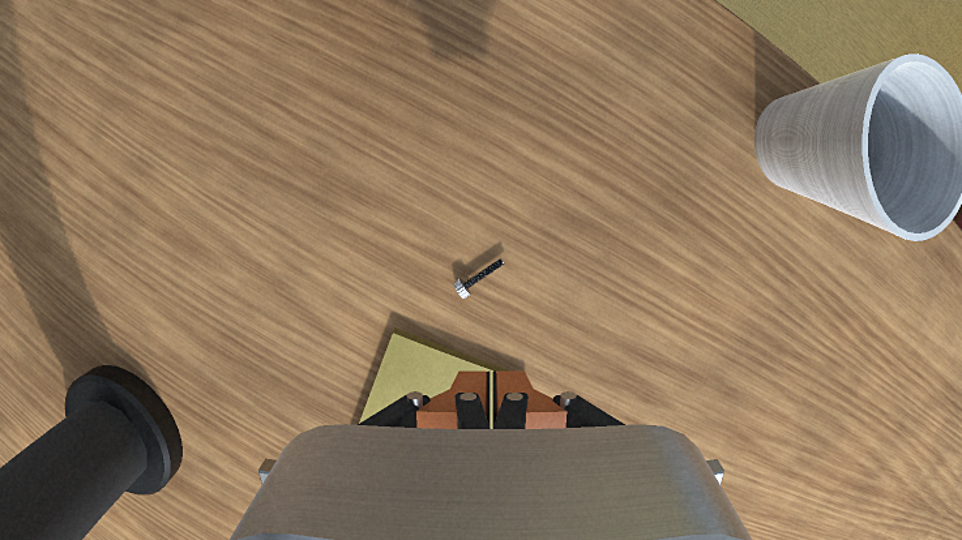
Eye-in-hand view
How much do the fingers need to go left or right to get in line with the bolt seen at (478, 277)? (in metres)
0.006 m left.
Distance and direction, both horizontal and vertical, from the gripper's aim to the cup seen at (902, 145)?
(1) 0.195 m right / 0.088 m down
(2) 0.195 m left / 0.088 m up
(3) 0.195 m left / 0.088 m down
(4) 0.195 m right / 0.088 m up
4
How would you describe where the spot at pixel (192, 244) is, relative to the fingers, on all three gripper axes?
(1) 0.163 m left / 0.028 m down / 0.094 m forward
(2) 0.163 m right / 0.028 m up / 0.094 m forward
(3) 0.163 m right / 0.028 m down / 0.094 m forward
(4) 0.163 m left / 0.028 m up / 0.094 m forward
4
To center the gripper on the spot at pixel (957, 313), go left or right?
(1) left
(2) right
2
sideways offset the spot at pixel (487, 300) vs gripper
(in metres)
0.002 m left.
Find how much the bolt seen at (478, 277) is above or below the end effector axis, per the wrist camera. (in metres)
0.014 m up.
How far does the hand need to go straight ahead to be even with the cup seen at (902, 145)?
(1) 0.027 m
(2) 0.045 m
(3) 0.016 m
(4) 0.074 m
2
